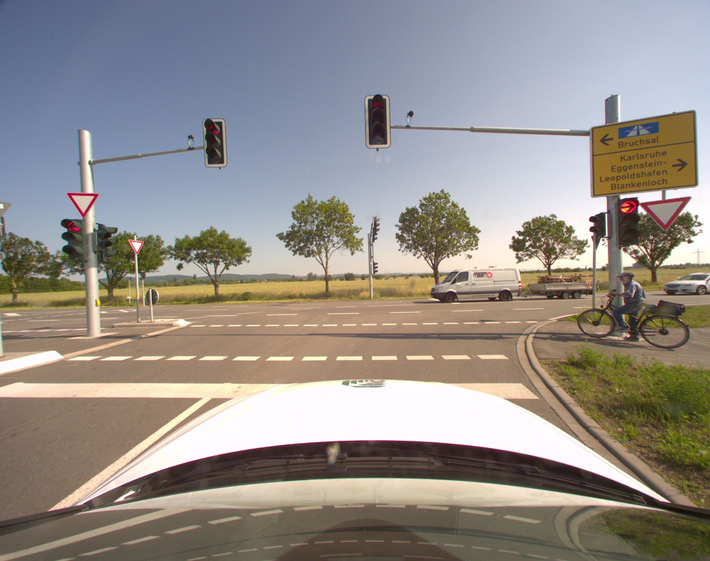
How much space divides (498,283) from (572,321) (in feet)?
30.5

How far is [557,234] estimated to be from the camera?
31.1m

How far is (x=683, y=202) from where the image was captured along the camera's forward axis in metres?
6.20

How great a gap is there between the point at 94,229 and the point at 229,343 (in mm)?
5783

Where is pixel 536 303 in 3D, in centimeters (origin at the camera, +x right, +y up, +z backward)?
(1009, -141, -1520)

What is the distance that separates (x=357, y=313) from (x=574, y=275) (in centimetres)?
1631

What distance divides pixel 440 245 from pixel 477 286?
14891 millimetres

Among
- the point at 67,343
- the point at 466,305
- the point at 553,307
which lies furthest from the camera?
the point at 466,305

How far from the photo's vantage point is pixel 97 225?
8.06 meters

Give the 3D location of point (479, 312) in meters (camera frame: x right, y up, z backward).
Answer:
(5.37, -1.48, -11.91)

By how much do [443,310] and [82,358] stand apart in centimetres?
1259

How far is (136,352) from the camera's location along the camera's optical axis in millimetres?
5940

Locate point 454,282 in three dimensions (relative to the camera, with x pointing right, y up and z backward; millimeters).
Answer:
(6310, -265, -17831)

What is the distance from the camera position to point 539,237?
33195mm

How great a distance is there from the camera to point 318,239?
33.5 meters

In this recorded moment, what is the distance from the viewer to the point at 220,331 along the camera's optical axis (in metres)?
8.36

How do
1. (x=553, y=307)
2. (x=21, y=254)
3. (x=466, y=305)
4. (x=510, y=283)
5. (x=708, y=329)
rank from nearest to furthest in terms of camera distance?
1. (x=708, y=329)
2. (x=553, y=307)
3. (x=466, y=305)
4. (x=510, y=283)
5. (x=21, y=254)

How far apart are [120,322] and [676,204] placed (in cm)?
1898

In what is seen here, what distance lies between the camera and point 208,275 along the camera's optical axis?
3386 cm

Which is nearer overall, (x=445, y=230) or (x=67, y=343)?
(x=67, y=343)

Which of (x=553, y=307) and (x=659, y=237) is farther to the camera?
(x=659, y=237)

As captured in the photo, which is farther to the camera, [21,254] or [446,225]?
[21,254]

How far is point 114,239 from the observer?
839 cm
